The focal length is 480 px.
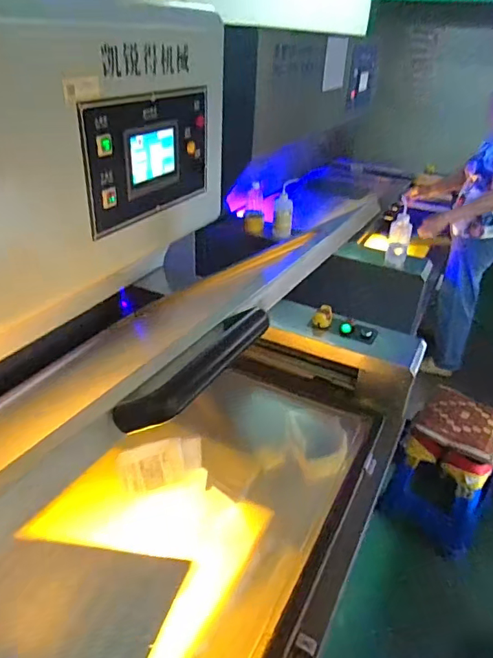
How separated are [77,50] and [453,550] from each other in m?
2.06

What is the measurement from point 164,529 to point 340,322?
67.9 cm

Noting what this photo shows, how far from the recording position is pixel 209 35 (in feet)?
3.61

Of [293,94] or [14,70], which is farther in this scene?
[293,94]

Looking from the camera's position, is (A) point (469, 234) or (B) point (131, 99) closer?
(B) point (131, 99)

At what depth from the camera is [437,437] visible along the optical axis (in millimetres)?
1753

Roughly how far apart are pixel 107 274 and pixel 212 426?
53.2 cm

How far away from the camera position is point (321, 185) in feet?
8.31

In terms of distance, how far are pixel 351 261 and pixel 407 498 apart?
98.9 cm

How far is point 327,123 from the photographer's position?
95.96 inches

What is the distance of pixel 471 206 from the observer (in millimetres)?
2229

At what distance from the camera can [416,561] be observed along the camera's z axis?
6.174 feet

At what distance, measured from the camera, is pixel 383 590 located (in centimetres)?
180.5

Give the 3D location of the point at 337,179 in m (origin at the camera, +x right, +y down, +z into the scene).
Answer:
(0.482, -0.792, 2.557)

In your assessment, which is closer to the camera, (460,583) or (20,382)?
(20,382)

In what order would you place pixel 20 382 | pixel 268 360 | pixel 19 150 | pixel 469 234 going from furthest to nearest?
pixel 469 234
pixel 268 360
pixel 20 382
pixel 19 150

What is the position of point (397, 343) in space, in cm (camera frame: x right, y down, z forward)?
(40.6, 3.8, 129.8)

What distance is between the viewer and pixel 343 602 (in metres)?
1.73

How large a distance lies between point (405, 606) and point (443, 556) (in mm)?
256

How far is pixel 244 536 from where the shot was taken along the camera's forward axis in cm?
105.8

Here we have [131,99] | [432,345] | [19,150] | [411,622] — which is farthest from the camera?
[432,345]

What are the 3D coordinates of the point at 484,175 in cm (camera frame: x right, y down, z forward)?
(104.2, -67.4, 210.9)

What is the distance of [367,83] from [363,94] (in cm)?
6.3
